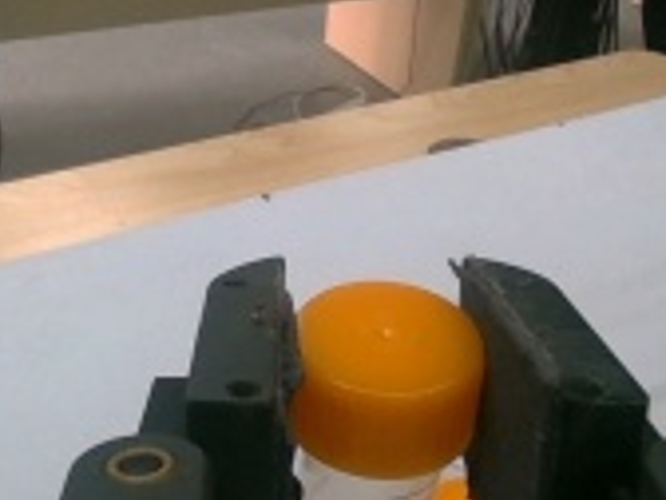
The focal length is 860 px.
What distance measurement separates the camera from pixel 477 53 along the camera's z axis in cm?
189.4

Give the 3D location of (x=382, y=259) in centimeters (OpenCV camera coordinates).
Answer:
(2.2, 0.5, 39.5)

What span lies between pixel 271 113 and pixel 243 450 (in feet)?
6.607

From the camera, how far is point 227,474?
7.7 centimetres

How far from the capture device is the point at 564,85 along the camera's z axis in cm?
63.1

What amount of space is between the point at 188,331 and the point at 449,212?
0.513ft

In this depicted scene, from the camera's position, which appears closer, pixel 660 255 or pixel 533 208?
pixel 660 255

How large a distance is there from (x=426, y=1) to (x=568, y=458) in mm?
1921

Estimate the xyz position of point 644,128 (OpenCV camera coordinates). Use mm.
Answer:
(183, -70, 528)

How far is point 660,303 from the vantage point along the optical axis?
38.3 cm

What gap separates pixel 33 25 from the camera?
4.826 feet

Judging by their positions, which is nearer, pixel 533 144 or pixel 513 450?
pixel 513 450

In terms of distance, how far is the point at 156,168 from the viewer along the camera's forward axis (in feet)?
1.603

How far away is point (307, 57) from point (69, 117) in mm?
690

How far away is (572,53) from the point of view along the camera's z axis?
1.597 meters

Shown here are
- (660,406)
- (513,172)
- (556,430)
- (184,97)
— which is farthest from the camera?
(184,97)

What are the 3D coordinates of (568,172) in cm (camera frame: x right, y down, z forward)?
(12.6, -4.1, 47.7)

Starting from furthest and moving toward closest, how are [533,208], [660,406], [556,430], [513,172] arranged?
[513,172] > [533,208] > [660,406] > [556,430]

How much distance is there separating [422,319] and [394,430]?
1.6 cm

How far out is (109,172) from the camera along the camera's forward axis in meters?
0.482

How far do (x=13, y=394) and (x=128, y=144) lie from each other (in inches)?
64.66

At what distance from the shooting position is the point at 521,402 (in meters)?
0.085

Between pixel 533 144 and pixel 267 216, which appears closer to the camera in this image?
pixel 267 216
